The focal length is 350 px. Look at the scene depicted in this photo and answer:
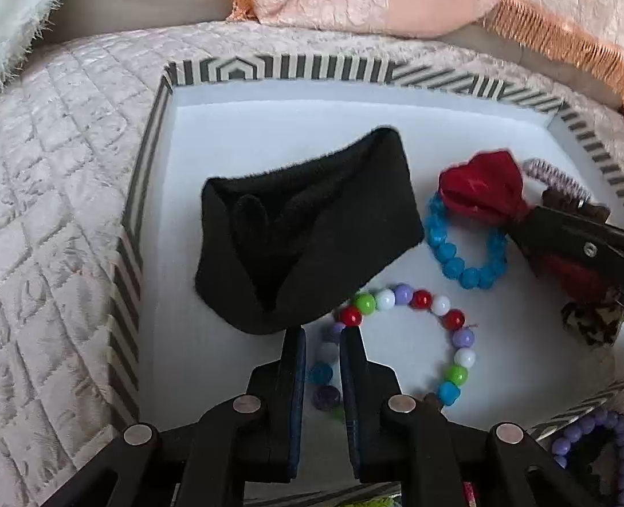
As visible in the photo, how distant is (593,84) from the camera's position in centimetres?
34.8

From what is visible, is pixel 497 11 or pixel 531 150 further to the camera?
pixel 497 11

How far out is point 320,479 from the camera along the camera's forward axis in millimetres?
110

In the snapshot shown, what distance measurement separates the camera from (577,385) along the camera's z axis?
136mm

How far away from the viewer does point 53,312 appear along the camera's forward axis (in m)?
0.134

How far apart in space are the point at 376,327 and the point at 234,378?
6.2cm

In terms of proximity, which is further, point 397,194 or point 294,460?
point 397,194

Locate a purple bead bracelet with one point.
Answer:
(603, 457)

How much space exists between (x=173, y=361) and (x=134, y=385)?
0.079 feet

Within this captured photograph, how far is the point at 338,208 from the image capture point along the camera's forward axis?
0.122m

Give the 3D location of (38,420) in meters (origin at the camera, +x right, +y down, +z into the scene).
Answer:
(-0.118, 0.071, 0.105)

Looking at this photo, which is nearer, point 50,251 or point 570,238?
point 570,238

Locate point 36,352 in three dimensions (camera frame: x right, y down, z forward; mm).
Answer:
(-127, 45, 122)

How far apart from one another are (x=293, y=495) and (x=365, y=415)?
0.180ft

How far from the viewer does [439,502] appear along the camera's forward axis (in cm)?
4.5

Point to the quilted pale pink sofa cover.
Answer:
(8, 244)

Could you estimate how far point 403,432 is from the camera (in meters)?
0.068

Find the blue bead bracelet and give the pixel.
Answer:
[465, 272]

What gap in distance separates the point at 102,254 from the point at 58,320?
4.0 cm

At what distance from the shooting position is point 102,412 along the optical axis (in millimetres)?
113
